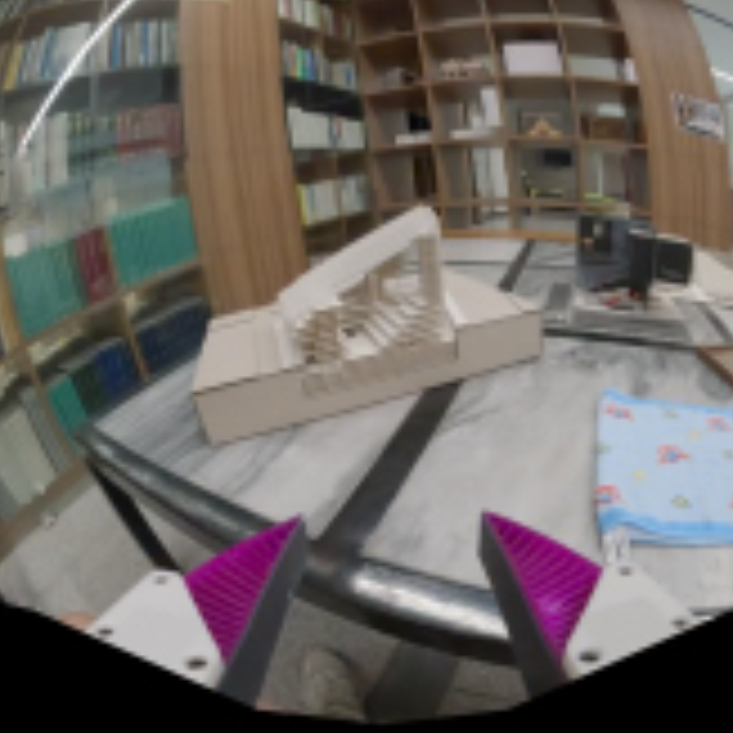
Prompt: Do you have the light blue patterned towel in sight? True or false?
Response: True

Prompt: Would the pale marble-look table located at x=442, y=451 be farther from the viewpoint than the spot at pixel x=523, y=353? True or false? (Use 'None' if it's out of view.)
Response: False

